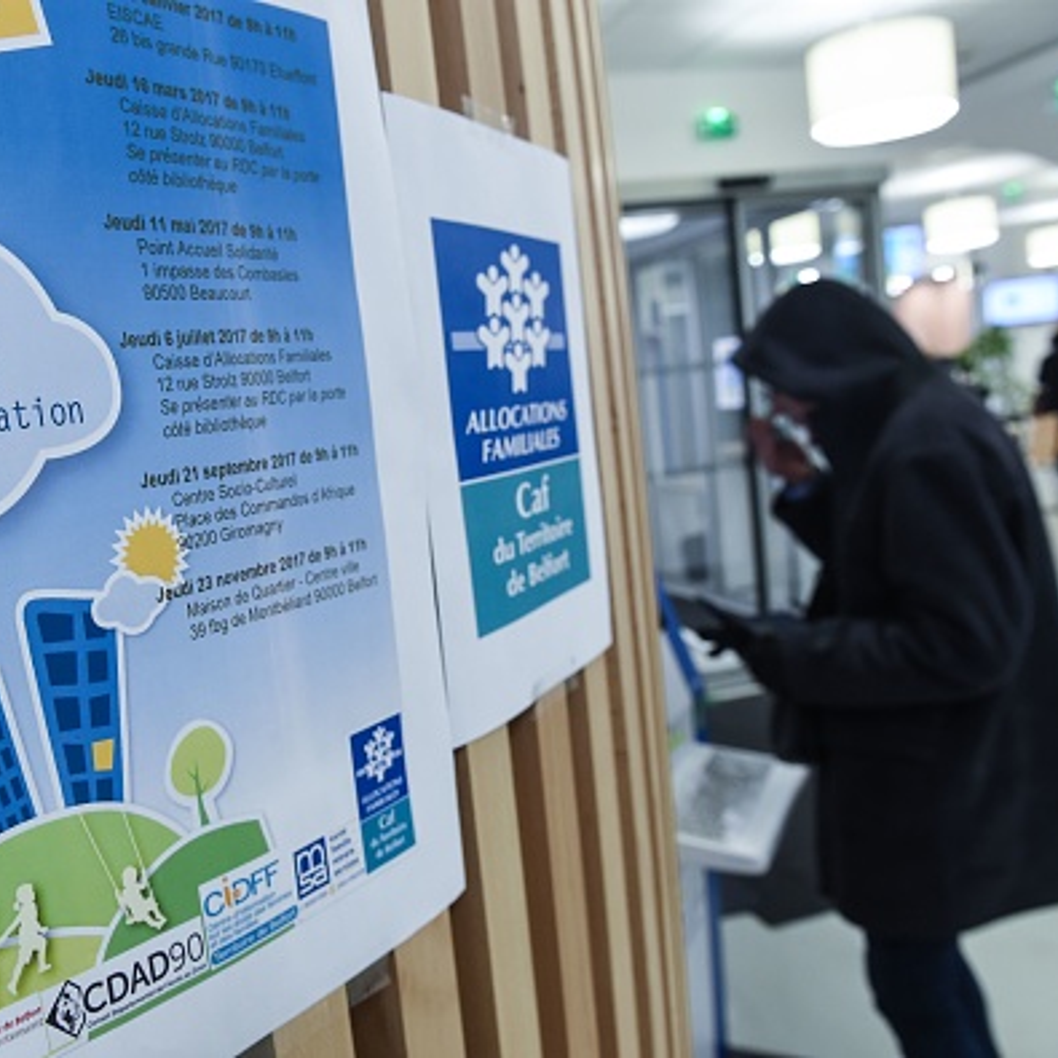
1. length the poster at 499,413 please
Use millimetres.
295
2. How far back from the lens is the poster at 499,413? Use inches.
25.6
